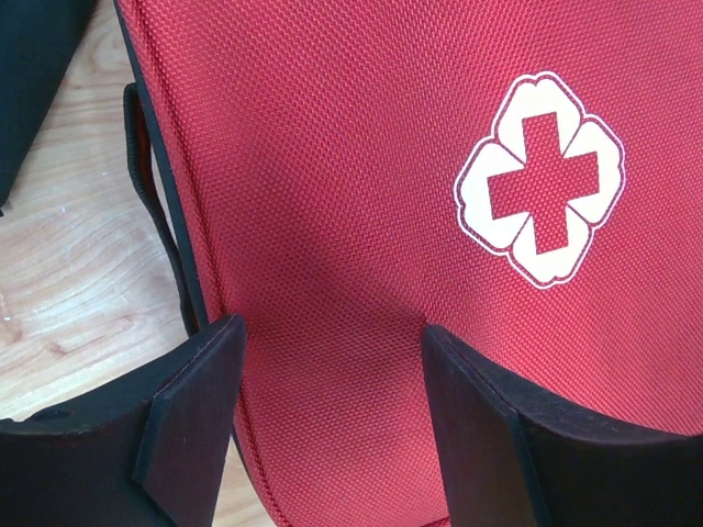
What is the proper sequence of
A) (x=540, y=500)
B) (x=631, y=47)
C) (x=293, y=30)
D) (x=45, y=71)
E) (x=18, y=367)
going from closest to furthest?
(x=540, y=500), (x=293, y=30), (x=631, y=47), (x=45, y=71), (x=18, y=367)

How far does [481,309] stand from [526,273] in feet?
0.064

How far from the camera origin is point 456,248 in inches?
6.11

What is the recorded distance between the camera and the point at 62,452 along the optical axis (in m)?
0.049

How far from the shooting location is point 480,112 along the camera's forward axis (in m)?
0.147

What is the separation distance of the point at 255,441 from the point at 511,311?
0.097 metres

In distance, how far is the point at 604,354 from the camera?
0.179 m

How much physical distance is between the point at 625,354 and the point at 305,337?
0.405ft

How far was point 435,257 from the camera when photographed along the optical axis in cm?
15.4

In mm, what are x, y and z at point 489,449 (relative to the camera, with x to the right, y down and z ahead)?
(24, 33, 84)

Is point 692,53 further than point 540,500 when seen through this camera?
Yes

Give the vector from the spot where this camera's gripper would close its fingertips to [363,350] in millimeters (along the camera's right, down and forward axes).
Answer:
(10, 9, 6)

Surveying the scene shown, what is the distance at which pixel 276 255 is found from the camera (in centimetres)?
14.2

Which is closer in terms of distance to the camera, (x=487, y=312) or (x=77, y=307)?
(x=487, y=312)

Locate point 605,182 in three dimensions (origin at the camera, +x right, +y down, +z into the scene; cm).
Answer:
(8.7, -2.8, 16.4)

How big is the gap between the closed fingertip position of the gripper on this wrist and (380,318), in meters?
0.017

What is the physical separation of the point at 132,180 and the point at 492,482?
0.654ft

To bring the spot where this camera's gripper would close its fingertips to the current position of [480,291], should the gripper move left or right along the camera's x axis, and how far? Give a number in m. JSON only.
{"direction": "right", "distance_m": 0.050}

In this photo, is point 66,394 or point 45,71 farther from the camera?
point 66,394

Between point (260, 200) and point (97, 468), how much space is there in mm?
91

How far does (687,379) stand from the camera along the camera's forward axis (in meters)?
0.194

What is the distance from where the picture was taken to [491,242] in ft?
0.517

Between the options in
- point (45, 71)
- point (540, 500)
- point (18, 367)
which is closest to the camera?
point (540, 500)

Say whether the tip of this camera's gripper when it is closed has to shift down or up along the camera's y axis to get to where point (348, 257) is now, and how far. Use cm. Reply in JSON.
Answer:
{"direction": "up", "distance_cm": 2.2}

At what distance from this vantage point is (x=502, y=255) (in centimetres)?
15.9

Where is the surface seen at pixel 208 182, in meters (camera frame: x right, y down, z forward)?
(-0.040, -0.023, 0.132)

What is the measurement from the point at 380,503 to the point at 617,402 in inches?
3.92
